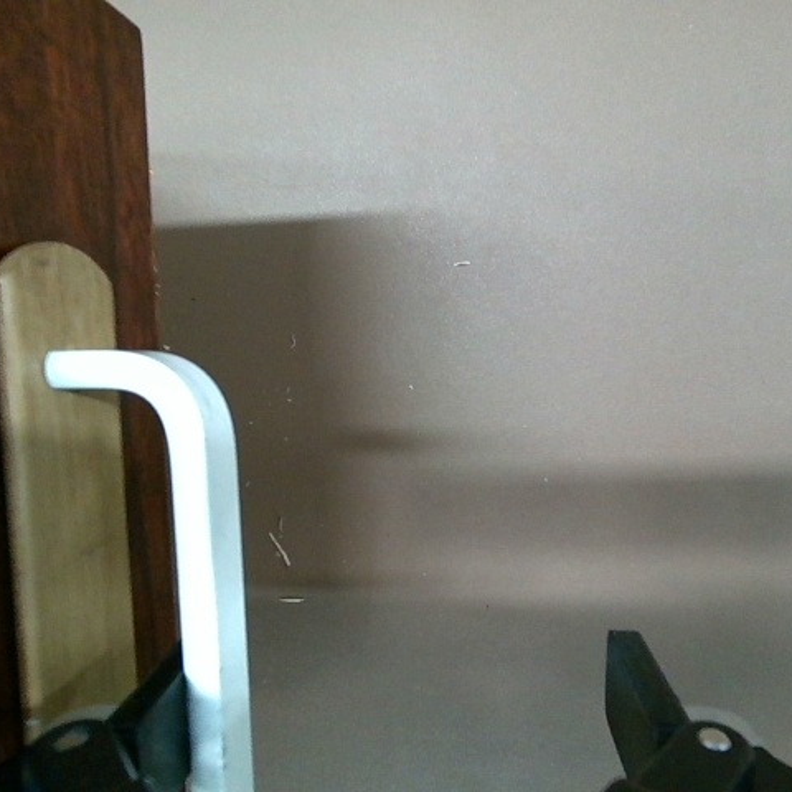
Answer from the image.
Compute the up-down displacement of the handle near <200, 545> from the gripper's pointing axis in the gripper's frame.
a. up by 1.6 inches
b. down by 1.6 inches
a
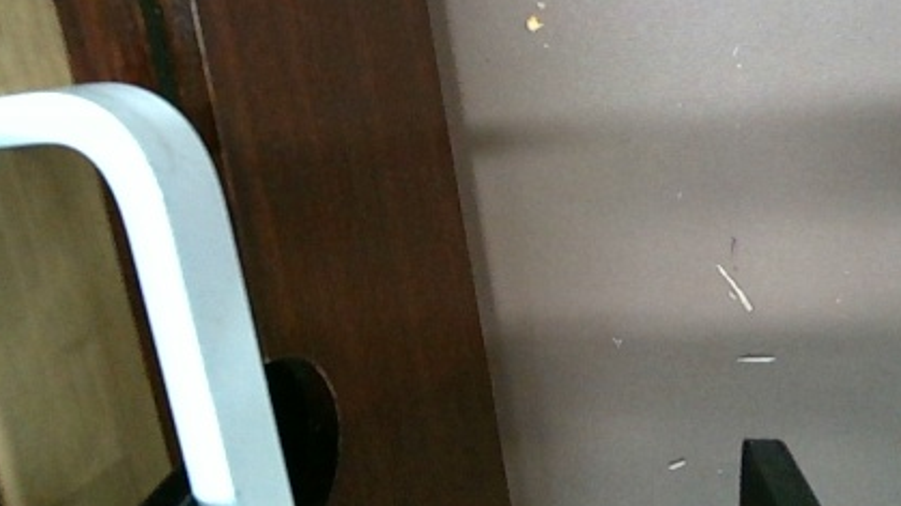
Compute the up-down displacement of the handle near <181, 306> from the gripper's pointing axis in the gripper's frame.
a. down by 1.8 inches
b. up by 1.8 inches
b
